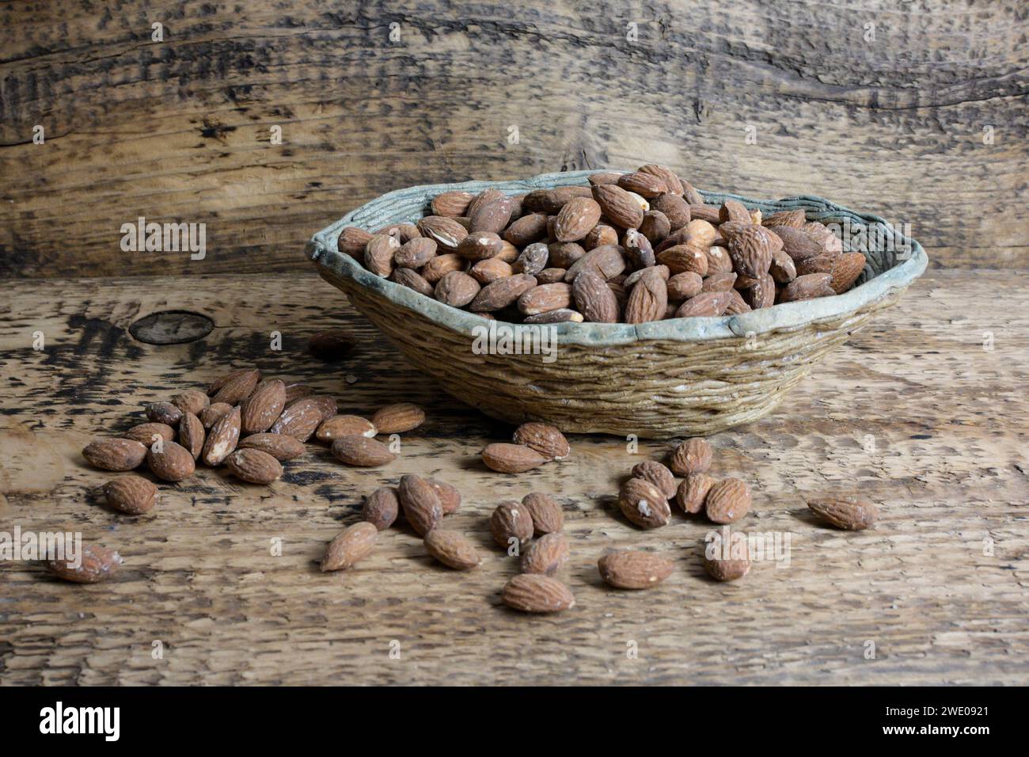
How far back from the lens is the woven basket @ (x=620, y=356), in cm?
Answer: 54 cm
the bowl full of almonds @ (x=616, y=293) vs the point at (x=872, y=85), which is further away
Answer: the point at (x=872, y=85)
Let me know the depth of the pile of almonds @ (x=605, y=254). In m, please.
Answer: 0.58 m
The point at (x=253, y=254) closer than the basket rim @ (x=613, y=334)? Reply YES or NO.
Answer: NO
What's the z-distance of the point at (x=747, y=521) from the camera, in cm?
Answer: 54 cm
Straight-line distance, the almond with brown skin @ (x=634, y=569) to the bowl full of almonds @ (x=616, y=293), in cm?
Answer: 11 cm
